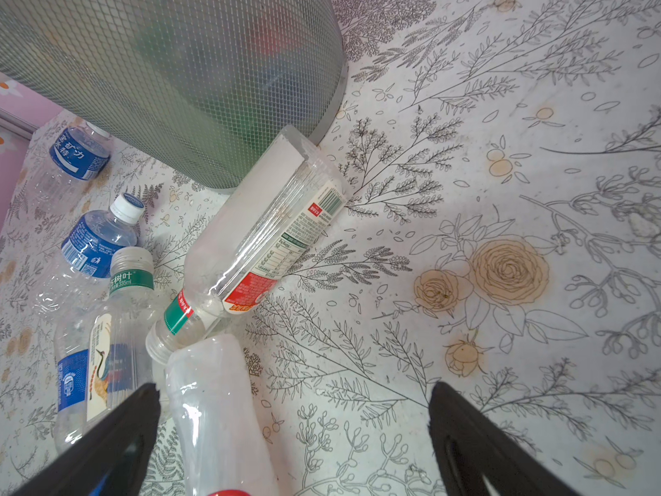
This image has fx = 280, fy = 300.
Compared with the fingertips, the blue label at (72, 367) sits off to the side by 20 centimeters left.
For the fingertips to be even with the blue label at (72, 367), the arm must advance 12 centimeters.
